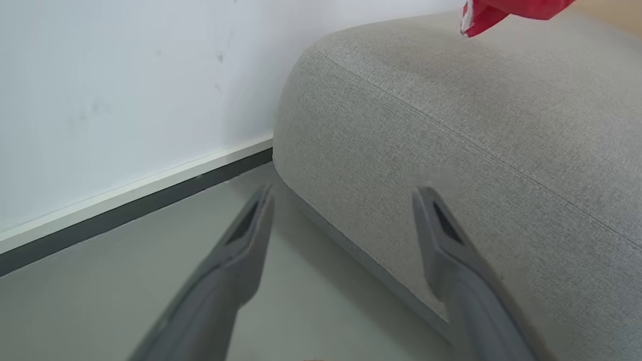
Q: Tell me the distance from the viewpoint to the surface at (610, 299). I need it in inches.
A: 11.5in
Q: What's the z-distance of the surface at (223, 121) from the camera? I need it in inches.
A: 24.0in
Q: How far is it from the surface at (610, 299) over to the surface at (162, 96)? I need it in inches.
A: 22.9in
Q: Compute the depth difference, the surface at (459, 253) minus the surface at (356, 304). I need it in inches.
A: -17.5in
